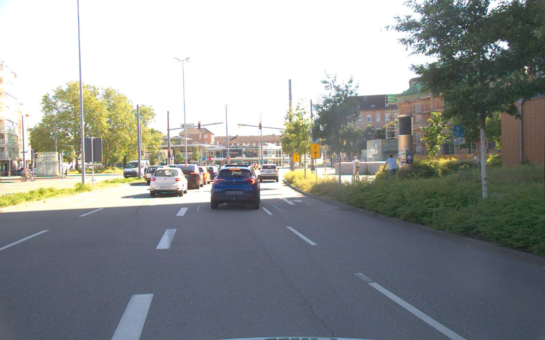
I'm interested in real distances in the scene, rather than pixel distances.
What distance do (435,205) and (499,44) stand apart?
3832 millimetres

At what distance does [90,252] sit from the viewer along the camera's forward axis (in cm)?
825

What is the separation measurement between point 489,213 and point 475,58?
3023 mm

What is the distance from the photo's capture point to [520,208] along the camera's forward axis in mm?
8493

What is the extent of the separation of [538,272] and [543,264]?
72 centimetres

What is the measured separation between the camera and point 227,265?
23.6 feet

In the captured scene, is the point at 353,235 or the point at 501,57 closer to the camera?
the point at 501,57

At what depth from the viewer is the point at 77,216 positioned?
559 inches

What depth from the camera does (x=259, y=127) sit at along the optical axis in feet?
172

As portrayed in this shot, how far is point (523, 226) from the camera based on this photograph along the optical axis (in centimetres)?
774

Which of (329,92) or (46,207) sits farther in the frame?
(329,92)

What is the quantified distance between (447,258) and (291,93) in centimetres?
4622

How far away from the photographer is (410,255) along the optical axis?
7.90 meters

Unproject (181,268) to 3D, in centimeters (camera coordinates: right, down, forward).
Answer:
(-146, 148, 699)

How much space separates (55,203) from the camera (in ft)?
62.4

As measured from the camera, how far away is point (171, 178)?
23337 mm

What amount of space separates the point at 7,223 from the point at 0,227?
2.82 ft

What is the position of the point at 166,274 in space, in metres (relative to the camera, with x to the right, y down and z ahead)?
(-1.59, 1.48, 6.59)

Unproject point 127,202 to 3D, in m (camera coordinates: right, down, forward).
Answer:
(-6.34, 1.43, 19.41)

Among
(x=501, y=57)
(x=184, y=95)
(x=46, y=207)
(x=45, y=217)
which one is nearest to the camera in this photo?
(x=501, y=57)

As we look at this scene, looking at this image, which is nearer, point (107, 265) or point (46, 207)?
point (107, 265)

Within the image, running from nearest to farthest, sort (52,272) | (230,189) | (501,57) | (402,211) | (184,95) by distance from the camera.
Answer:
(52,272), (501,57), (402,211), (230,189), (184,95)

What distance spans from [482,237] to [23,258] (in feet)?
28.0
